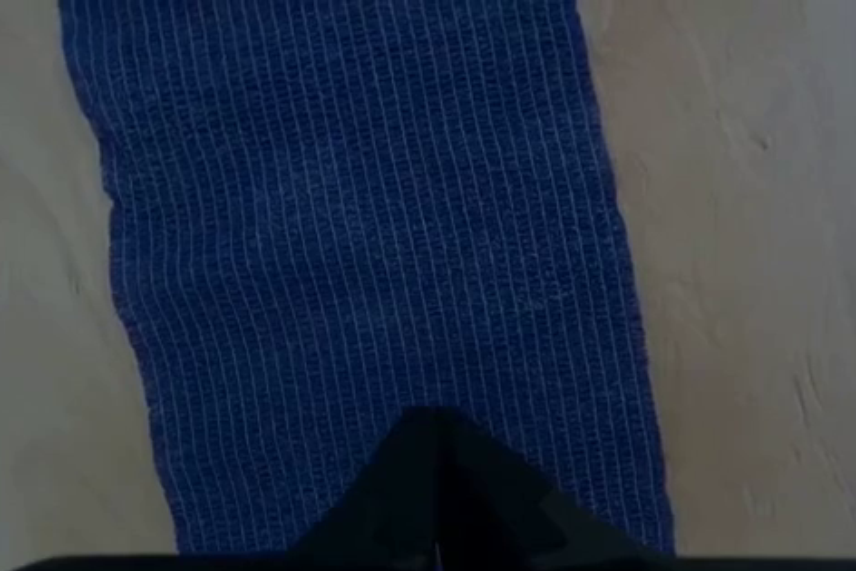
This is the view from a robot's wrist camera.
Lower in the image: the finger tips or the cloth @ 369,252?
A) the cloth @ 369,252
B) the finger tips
B

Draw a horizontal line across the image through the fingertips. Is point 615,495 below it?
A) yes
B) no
A

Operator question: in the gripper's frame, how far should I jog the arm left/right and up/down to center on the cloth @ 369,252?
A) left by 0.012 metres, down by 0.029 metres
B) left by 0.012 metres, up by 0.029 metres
B

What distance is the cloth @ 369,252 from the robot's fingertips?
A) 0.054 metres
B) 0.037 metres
B

